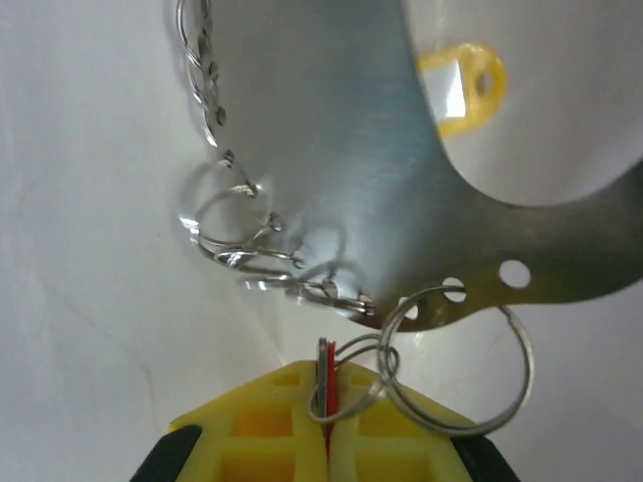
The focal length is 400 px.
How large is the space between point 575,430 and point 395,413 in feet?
0.395

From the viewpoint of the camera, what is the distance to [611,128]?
0.405ft

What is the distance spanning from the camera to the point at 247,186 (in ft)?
0.326

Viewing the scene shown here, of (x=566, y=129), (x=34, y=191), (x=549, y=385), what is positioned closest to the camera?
(x=34, y=191)

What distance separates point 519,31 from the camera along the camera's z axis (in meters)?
0.109

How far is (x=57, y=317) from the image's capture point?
0.095 metres

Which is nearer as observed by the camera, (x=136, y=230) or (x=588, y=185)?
(x=136, y=230)

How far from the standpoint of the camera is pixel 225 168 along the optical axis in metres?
0.098

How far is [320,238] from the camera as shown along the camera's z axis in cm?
10.1

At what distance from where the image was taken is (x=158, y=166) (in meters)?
0.094

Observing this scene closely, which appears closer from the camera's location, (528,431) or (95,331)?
(95,331)

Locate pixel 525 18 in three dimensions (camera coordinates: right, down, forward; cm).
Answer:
(5.7, -6.2, 10.9)

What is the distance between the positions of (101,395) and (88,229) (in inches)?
1.73

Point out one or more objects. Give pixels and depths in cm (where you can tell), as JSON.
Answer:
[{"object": "yellow key", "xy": [460, 85], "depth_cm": 10.8}, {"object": "red key", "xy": [331, 396], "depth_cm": 7.3}, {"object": "holed metal plate", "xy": [332, 151]}]

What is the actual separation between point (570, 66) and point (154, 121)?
0.117 meters

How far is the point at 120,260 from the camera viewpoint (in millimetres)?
96

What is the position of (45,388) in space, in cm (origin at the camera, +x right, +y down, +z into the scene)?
(-6.9, 3.7, 9.8)
